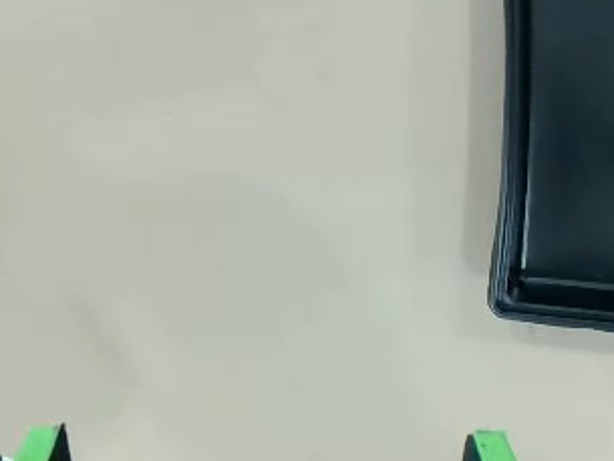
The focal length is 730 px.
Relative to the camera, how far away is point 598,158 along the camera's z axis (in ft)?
1.159

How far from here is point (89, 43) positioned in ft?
1.471

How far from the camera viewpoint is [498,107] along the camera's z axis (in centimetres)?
36.8

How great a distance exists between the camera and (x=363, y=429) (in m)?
0.438

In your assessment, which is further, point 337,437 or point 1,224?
point 1,224

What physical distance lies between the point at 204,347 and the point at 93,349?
0.095 m

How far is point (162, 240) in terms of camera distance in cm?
46.1

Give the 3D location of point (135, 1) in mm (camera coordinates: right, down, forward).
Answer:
(-106, -145, 429)

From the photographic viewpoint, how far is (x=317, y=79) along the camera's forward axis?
0.400 m

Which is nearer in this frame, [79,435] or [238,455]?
[238,455]

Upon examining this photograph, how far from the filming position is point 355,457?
444mm

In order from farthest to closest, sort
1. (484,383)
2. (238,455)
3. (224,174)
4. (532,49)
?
(238,455), (224,174), (484,383), (532,49)

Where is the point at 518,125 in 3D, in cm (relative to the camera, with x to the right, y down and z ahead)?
(10.4, -5.1, 34.0)

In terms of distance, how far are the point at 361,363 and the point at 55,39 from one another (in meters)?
0.293

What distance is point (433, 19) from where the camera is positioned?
0.369 meters

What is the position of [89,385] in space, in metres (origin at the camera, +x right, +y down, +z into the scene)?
(-0.162, 0.116, 0.513)

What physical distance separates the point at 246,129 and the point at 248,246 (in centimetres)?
7.1

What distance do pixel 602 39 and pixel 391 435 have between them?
26.2 cm

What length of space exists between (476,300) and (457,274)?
0.059 ft

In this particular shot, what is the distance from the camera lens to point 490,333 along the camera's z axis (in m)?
0.396

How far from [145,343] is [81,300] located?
0.194 feet

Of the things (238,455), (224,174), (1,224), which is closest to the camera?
(224,174)

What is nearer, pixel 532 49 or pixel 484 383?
pixel 532 49
